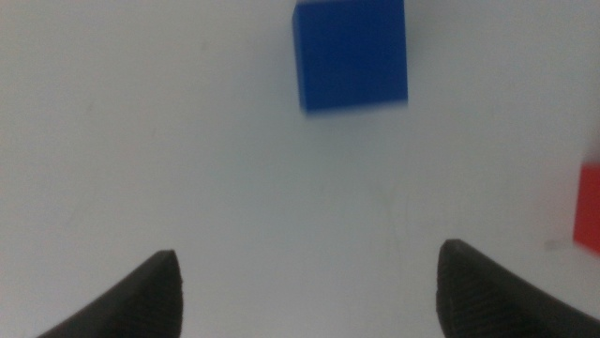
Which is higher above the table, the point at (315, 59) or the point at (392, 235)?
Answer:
the point at (315, 59)
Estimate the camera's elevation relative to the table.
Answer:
25.4 centimeters
